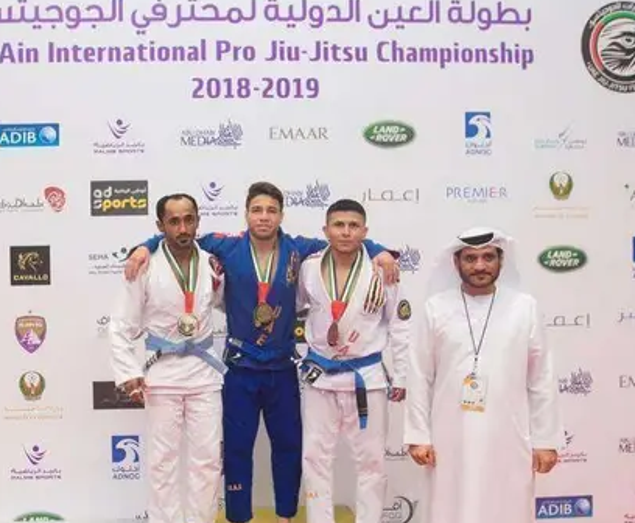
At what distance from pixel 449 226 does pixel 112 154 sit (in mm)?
1794

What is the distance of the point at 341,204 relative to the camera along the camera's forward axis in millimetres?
3319

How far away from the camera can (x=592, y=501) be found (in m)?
4.35

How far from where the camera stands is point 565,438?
4.32 meters

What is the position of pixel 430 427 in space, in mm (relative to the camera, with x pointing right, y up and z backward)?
(451, -670, -3157)

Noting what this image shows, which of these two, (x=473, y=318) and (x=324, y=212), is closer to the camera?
(x=473, y=318)

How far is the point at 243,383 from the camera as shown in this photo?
131 inches

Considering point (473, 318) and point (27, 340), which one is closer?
point (473, 318)

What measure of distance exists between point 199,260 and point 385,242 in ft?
3.79

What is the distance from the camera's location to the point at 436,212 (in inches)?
163

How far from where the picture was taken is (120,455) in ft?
13.0

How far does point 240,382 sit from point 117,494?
1.18 m

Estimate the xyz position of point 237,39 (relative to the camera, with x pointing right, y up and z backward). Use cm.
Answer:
(-42, 115, -400)

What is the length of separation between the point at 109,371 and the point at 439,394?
70.1 inches

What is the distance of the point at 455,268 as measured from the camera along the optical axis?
10.5 ft

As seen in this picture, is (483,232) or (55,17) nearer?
(483,232)

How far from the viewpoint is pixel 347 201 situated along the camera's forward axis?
10.9ft

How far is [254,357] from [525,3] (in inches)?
95.3

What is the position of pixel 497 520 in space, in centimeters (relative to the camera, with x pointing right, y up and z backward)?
(69, -100, -304)

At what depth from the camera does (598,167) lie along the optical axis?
4312 millimetres

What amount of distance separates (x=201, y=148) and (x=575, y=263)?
2.08 meters
